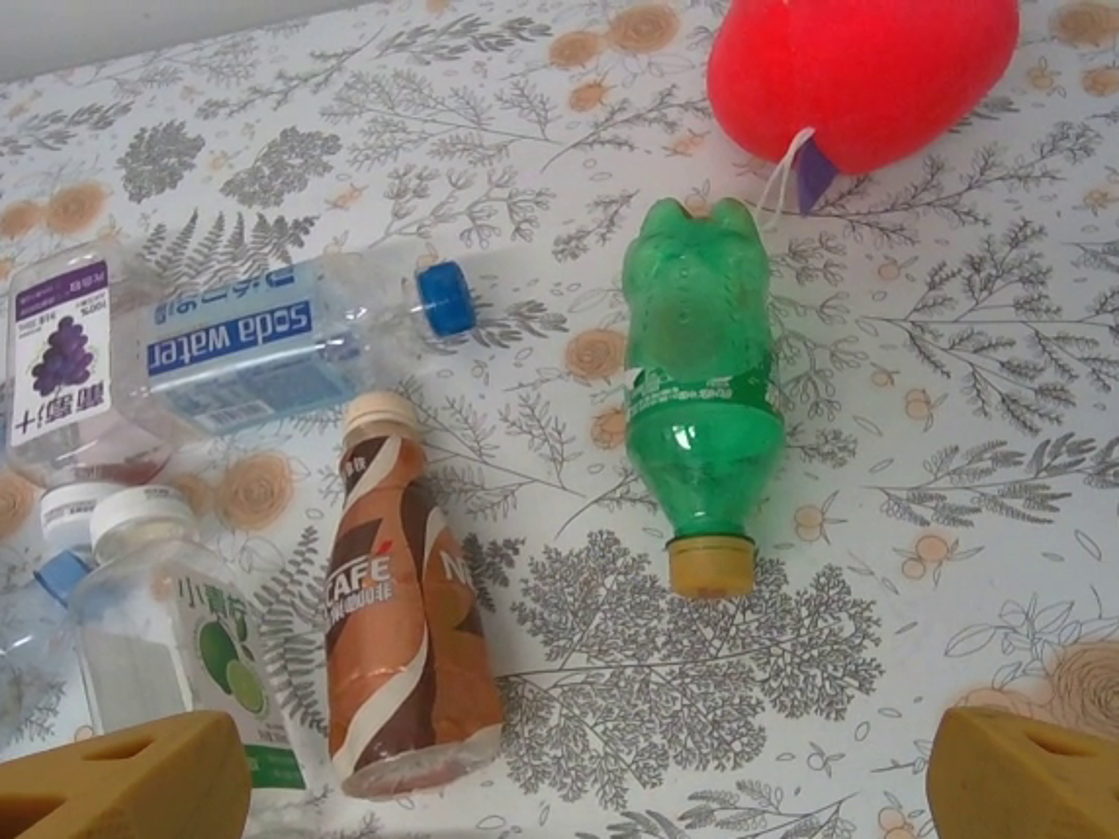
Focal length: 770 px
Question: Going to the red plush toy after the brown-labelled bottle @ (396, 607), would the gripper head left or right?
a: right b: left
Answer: a

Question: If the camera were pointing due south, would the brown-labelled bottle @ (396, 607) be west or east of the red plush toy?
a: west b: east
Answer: b

